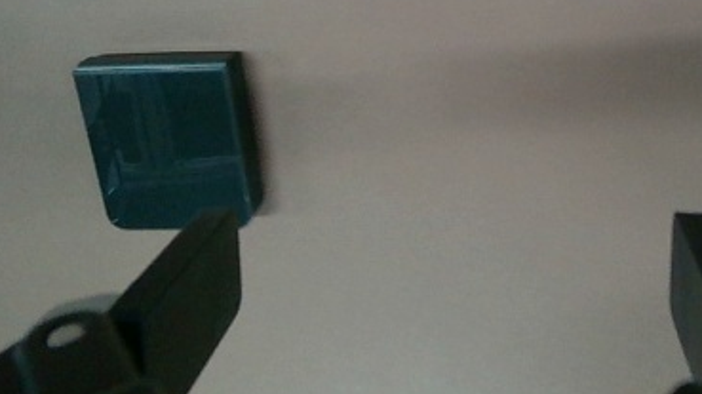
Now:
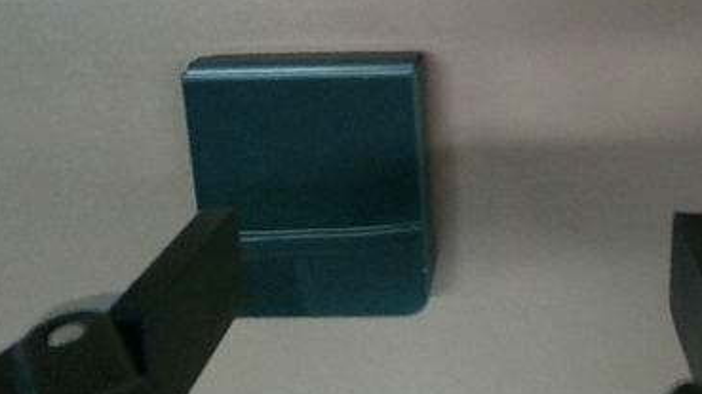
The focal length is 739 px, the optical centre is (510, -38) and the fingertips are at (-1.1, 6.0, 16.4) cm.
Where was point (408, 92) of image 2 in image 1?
[221, 81]
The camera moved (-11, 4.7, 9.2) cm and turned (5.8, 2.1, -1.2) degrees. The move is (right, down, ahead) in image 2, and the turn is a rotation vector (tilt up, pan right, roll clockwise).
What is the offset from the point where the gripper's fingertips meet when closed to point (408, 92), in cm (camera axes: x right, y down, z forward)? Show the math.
In image 1: (221, 81)
Lens distortion: small
Corrected for the turn = (221, 81) rotated by (-5.8, -2.1, 1.2) degrees = (179, 155)
Parallax in x = 179 − 408 = -229 px
Pixels from centre = 179 − 510 = -331 px
Depth = (focal length × move right − pixels from centre × move ahead) / parallax = (739 × (-11) − (-331) × 9.2) / (-229) = (-8129 − (-3045.2)) / (-229) = -5083.8 / (-229) = 22.2 cm
Right of the camera = (x − centre x) × depth / focal length = (408 − 510) × 22.2 / 739 = -3.1 cm
Down from the camera = (y − centre y) × depth / focal length = (92 − (-38)) × 22.2 / 739 = 3.9 cm
Offset = (right, down, depth) − fingertips = (-3.1, 3.9, 22.2) − (-1.1, 6.0, 16.4) = (-2.0, -2.1, 5.8) cm
Between the fingers? no
